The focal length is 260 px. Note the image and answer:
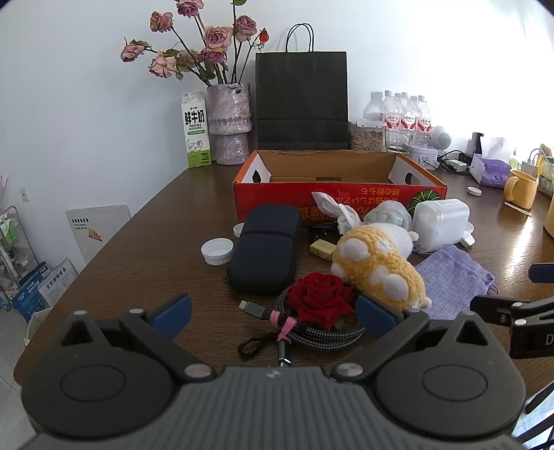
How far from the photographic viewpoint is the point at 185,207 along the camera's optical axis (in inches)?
18.92

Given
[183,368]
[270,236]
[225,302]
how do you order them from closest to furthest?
1. [183,368]
2. [225,302]
3. [270,236]

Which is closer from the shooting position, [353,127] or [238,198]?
[238,198]

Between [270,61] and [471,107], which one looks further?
[471,107]

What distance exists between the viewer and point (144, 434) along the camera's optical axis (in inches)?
1.32

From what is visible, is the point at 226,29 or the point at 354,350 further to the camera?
the point at 226,29

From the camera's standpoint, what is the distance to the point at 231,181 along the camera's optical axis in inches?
23.78

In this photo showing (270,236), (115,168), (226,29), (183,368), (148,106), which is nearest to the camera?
(183,368)

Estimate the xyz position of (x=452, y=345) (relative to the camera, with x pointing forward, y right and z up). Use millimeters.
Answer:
(59, 54, -34)

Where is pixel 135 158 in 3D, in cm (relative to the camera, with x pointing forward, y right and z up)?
(85.2, -52.7, 28.1)

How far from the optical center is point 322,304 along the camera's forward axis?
21.6 cm

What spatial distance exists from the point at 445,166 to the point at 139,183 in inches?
43.56

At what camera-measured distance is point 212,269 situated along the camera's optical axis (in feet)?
1.017

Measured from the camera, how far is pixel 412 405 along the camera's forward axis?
0.041 m

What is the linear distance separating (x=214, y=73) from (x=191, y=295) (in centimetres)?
61.6

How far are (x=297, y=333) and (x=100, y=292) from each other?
9.82 inches

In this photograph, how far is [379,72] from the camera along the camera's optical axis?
2.176ft

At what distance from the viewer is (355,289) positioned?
0.231 metres

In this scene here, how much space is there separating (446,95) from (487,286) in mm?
776

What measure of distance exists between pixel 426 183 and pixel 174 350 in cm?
46.5

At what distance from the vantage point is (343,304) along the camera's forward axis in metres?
0.219

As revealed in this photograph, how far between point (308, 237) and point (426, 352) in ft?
1.003

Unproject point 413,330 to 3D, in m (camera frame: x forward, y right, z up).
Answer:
(0.075, 0.048, -0.034)
